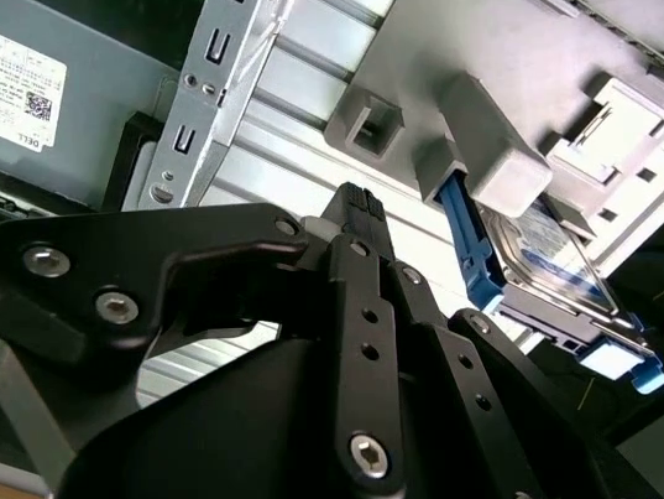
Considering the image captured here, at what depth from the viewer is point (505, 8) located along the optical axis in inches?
12.12

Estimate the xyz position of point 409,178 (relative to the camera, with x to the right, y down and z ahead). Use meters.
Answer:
(0.060, -0.054, 0.376)

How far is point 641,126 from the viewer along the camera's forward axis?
33.4 centimetres

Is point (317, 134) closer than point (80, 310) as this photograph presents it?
No

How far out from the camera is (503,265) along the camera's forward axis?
0.249 metres

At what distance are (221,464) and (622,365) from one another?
26.6 centimetres

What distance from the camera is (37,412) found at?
2.59 inches

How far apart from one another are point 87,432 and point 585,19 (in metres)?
0.355

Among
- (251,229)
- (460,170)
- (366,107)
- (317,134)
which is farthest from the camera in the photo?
(317,134)

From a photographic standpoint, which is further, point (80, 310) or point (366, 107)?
point (366, 107)

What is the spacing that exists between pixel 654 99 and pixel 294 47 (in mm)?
247

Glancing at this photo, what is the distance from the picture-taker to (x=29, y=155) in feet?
0.678

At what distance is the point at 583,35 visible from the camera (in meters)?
0.314

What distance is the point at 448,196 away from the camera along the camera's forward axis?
0.327 m

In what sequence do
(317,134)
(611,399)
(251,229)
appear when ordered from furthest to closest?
(611,399)
(317,134)
(251,229)

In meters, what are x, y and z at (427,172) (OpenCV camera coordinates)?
(0.069, -0.056, 0.356)

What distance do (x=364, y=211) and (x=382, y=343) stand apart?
2.80 inches

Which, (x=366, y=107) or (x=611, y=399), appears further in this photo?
(x=611, y=399)

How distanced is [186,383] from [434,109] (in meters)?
0.375

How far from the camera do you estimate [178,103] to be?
0.178 metres

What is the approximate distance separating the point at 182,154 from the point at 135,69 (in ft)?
0.120

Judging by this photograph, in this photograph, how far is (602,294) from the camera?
0.938ft

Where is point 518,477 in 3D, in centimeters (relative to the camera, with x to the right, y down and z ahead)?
(2.8, 3.4, 7.2)
